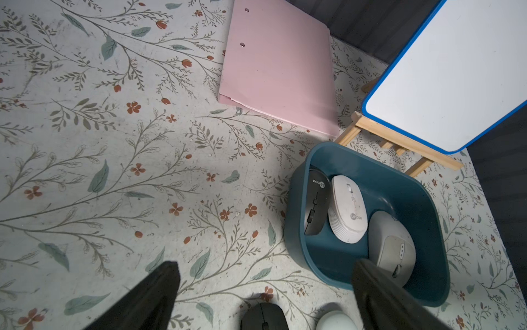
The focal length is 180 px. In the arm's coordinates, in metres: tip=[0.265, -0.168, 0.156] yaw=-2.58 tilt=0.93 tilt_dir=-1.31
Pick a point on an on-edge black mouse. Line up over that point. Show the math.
On-edge black mouse: at (264, 316)
Where the gripper would land: (218, 258)
Error right in the image ≈ 0.051 m
Error up in the image ≈ -0.054 m
Image right, in the arm's axes = (cos(yaw), sin(yaw)) = (cos(-2.58), sin(-2.58)) = (-0.846, -0.533)
Image up, in the arm's axes = (-sin(yaw), cos(yaw)) = (0.533, -0.846)
Move = error right · image right + error up · image up = 0.051 · (-0.846, -0.533) + (-0.054) · (0.533, -0.846) = (-0.072, 0.019) m
Goal = tip + move = (0.265, -0.168) + (-0.072, 0.019) = (0.193, -0.149) m
Distance to move = √((-0.072)² + 0.019²) = 0.074 m
Lined up before moving (within 0.02 m)? 0.074 ≥ 0.02, so no
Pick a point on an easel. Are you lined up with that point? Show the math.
Easel: at (394, 139)
Where the gripper would land: (218, 258)
Error right in the image ≈ 0.237 m
Error up in the image ≈ 0.152 m
Image right, in the arm's axes = (cos(yaw), sin(yaw)) = (cos(-2.58), sin(-2.58)) = (-0.846, -0.533)
Image up, in the arm's axes = (-sin(yaw), cos(yaw)) = (0.533, -0.846)
Move = error right · image right + error up · image up = 0.237 · (-0.846, -0.533) + 0.152 · (0.533, -0.846) = (-0.119, -0.255) m
Goal = tip + move = (0.265, -0.168) + (-0.119, -0.255) = (0.146, -0.423) m
Distance to move = √((-0.119)² + (-0.255)²) = 0.281 m
Lined up (within 0.02 m)? 0.281 ≥ 0.02, so no
